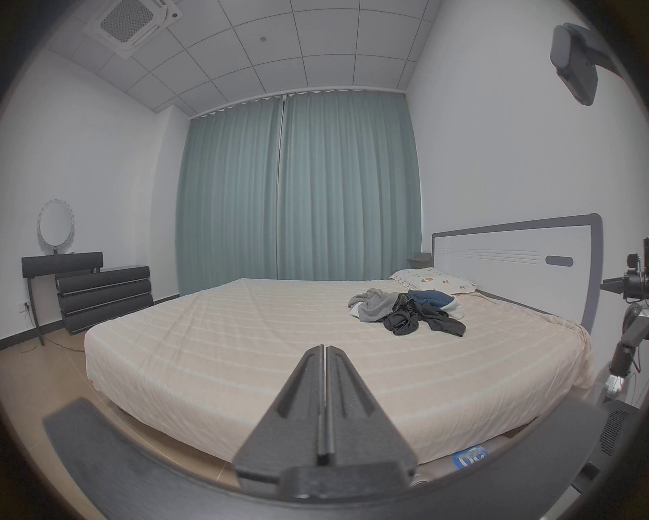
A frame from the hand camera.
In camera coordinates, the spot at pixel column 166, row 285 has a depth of 1.95 metres.
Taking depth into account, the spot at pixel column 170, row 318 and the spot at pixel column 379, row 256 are 1.89 metres apart.
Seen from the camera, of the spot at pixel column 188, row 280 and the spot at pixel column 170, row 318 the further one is the spot at pixel column 188, row 280.
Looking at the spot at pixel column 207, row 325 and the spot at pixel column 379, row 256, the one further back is the spot at pixel column 379, row 256.
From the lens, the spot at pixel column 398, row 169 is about 1.85 metres away.
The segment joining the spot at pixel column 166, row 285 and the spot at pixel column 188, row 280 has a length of 0.34 metres.
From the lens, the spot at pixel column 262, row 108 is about 1.90 metres away.
